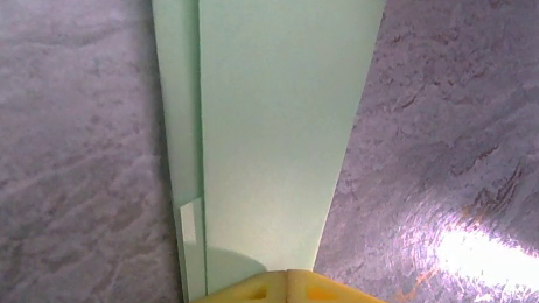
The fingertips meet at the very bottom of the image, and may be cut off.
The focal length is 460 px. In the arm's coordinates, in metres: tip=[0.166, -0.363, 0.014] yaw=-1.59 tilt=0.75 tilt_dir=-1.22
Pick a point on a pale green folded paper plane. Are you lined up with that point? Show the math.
Pale green folded paper plane: at (271, 55)
Going straight down, the gripper lands at: (275, 292)
Gap right in the picture ≈ -0.004 m
Gap up in the picture ≈ 0.049 m
Picture right, in the arm's axes = (cos(yaw), sin(yaw)) = (cos(-1.59), sin(-1.59)) = (-0.019, -1.000)
Picture up, in the arm's axes = (-sin(yaw), cos(yaw)) = (1.000, -0.019)
Move = gap right * picture right + gap up * picture up = -0.004 * (-0.019, -1.000) + 0.049 * (1.000, -0.019) = (0.049, 0.003) m
New position = tip + move = (0.166, -0.363) + (0.049, 0.003) = (0.215, -0.360) m
Length of the move = sqrt(0.049^2 + 0.003^2) = 0.049 m
Lined up (within 0.02 m)? 0.049 >= 0.02, so no
